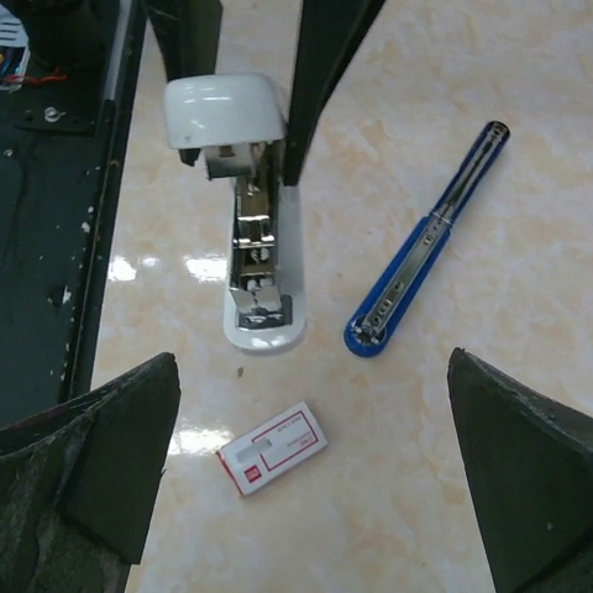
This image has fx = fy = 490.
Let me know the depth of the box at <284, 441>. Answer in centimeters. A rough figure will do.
35 cm or so.

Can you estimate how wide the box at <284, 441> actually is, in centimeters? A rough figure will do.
4 cm

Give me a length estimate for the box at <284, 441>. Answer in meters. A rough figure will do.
around 0.07 m

